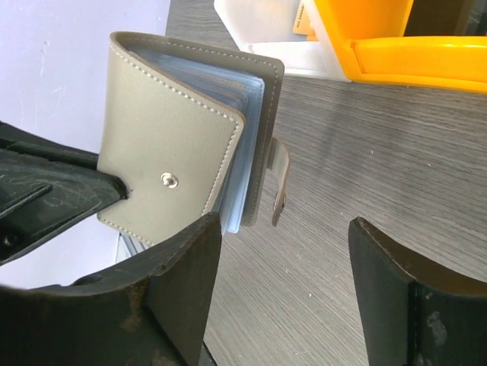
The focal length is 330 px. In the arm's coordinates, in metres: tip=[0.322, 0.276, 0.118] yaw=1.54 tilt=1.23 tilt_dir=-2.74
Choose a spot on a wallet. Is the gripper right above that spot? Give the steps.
Wallet: pixel (191, 149)
Going straight down, the gripper lands at: (406, 225)
Offset right in the picture: about -0.025 m
Offset up in the picture: about 0.032 m
Picture right, in the arm's axes = (cos(yaw), sin(yaw)) = (cos(1.54), sin(1.54)) = (0.031, 1.000)
Picture up, in the arm's axes = (-sin(yaw), cos(yaw)) = (-1.000, 0.031)
Move = offset right * picture right + offset up * picture up = -0.025 * (0.031, 1.000) + 0.032 * (-1.000, 0.031) = (-0.033, -0.024) m
Target = tip + move = (0.322, 0.276) + (-0.033, -0.024) = (0.289, 0.252) m
Distance to move = sqrt((-0.033)^2 + (-0.024)^2) = 0.041 m
Lined up (within 0.02 m)? 0.041 >= 0.02, so no
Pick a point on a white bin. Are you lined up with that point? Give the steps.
White bin: pixel (256, 19)
Going straight down, the gripper lands at: (406, 225)
Offset right in the picture: about -0.100 m
Offset up in the picture: about 0.177 m
Picture right, in the arm's axes = (cos(yaw), sin(yaw)) = (cos(1.54), sin(1.54)) = (0.031, 1.000)
Picture up, in the arm's axes = (-sin(yaw), cos(yaw)) = (-1.000, 0.031)
Move = offset right * picture right + offset up * picture up = -0.100 * (0.031, 1.000) + 0.177 * (-1.000, 0.031) = (-0.180, -0.095) m
Target = tip + move = (0.322, 0.276) + (-0.180, -0.095) = (0.142, 0.181) m
Distance to move = sqrt((-0.180)^2 + (-0.095)^2) = 0.204 m
Lined up (within 0.02 m)? 0.204 >= 0.02, so no
